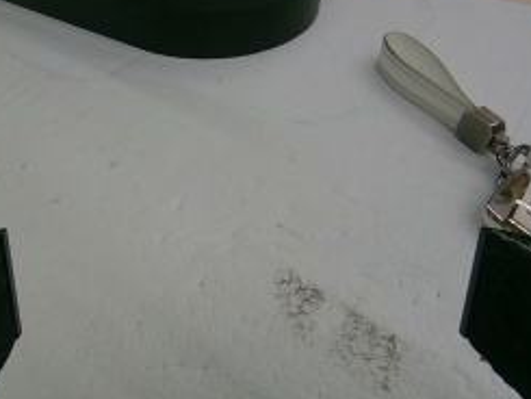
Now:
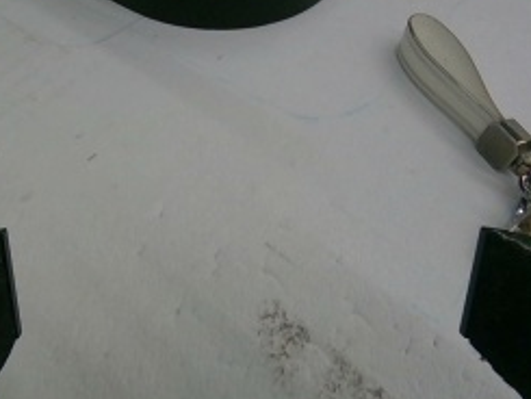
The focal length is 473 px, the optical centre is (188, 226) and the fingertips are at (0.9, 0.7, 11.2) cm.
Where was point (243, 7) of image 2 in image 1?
[237, 38]
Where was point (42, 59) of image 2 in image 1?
[62, 91]
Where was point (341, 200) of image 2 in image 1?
[340, 185]
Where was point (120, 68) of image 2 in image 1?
[132, 93]
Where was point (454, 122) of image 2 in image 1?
[433, 116]
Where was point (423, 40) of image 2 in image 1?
[398, 51]
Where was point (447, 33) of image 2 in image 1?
[419, 45]
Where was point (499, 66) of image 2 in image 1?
[468, 71]
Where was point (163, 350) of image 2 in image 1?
[191, 316]
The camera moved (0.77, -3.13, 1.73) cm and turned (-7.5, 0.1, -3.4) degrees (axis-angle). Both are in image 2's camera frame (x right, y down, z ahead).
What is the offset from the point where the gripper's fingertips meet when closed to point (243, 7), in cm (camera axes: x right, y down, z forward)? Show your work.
Same point in image 1: (237, 38)
Lens distortion: small
Without the rotation = (237, 38) rotated by (7.5, -0.1, 3.4) degrees = (253, -34)
Parallax in y = -34 - 7 = -41 px
Pixels from centre = -34 - 226 = -260 px
Depth = (focal length * move down - pixels from centre * move ahead) / parallax = (473 * (-3.13) - (-260) * 1.73) / (-41) = (-1480.49 - (-449.8)) / (-41) = -1030.69 / (-41) = 25.1 cm
Right of the camera = (x - centre x) * depth / focal length = (243 - 188) * 25.1 / 473 = 2.9 cm
Down from the camera = (y - centre y) * depth / focal length = (7 - 226) * 25.1 / 473 = -11.6 cm
Offset = (right, down, depth) - fingertips = (2.9, -11.6, 25.1) - (0.9, 0.7, 11.2) = (2.0, -12.3, 13.9) cm
Is that point where the fingertips would close? no
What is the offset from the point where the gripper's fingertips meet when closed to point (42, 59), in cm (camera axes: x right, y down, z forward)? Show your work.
Same point in image 1: (62, 91)
Lens distortion: small
Without the rotation = (62, 91) rotated by (7.5, -0.1, 3.4) degrees = (65, 13)
Parallax in y = 13 - 59 = -46 px
Pixels from centre = 13 - 226 = -213 px
Depth = (focal length * move down - pixels from centre * move ahead) / parallax = (473 * (-3.13) - (-213) * 1.73) / (-46) = (-1480.49 - (-368.49)) / (-46) = -1112 / (-46) = 24.2 cm
Right of the camera = (x - centre x) * depth / focal length = (42 - 188) * 24.2 / 473 = -7.5 cm
Down from the camera = (y - centre y) * depth / focal length = (59 - 226) * 24.2 / 473 = -8.5 cm
Offset = (right, down, depth) - fingertips = (-7.5, -8.5, 24.2) - (0.9, 0.7, 11.2) = (-8.4, -9.2, 13.0) cm
Is that point where the fingertips would close? no
